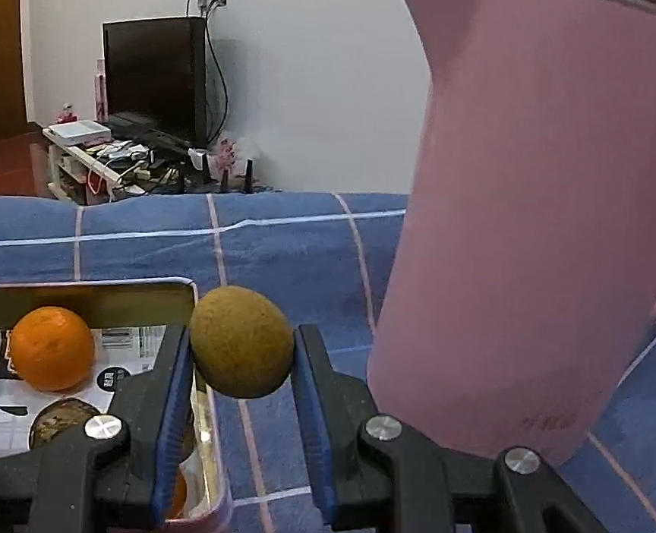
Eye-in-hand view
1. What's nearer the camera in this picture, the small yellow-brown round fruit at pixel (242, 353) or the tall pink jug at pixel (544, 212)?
The small yellow-brown round fruit
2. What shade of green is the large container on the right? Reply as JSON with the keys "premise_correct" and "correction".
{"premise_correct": false, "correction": "The large container on the right is pink, not green."}
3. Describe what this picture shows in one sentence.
A black gripper holds a round yellow-brown fruit above a blue checked cloth, with a large pink container on the right, a tray holding an orange fruit on the left, and a dark screen on a cluttered stand in the background.
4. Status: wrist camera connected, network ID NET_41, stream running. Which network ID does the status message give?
The network ID given is NET_41.
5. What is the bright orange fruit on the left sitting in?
A tray lined with printed paper
